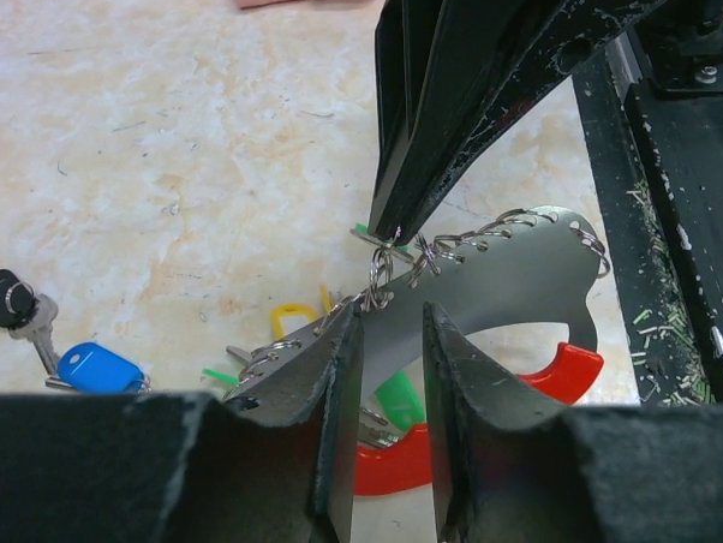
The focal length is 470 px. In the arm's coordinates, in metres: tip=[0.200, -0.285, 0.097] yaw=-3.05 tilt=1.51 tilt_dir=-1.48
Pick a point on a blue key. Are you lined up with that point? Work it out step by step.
Blue key: at (89, 368)
Going straight down, the gripper lands at: (401, 351)
Offset right in the image ~ -0.161 m
Offset up in the image ~ 0.019 m, after correcting for the viewing angle (in raw pixels, the point is below the landing spot)
Image right, in the arm's axes = (cos(yaw), sin(yaw)) = (cos(-3.05), sin(-3.05)) = (-0.996, -0.091)
Image up, in the arm's axes = (-sin(yaw), cos(yaw)) = (0.091, -0.996)
Move = offset right * image right + offset up * image up = -0.161 * (-0.996, -0.091) + 0.019 * (0.091, -0.996) = (0.162, -0.004) m
Goal = tip + move = (0.200, -0.285) + (0.162, -0.004) = (0.362, -0.289) m
Length of the move = sqrt(0.162**2 + (-0.004)**2) = 0.162 m
Lined up (within 0.02 m)? 0.162 >= 0.02, so no
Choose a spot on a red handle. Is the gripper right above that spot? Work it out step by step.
Red handle: at (399, 467)
Going straight down, the gripper lands at: (401, 351)
Offset right in the image ~ -0.005 m
Offset up in the image ~ -0.031 m
Image right, in the arm's axes = (cos(yaw), sin(yaw)) = (cos(-3.05), sin(-3.05)) = (-0.996, -0.091)
Image up, in the arm's axes = (-sin(yaw), cos(yaw)) = (0.091, -0.996)
Move = offset right * image right + offset up * image up = -0.005 * (-0.996, -0.091) + (-0.031) * (0.091, -0.996) = (0.002, 0.031) m
Goal = tip + move = (0.200, -0.285) + (0.002, 0.031) = (0.202, -0.254) m
Length of the move = sqrt(0.002**2 + 0.031**2) = 0.031 m
Lined up (within 0.02 m)? 0.031 >= 0.02, so no
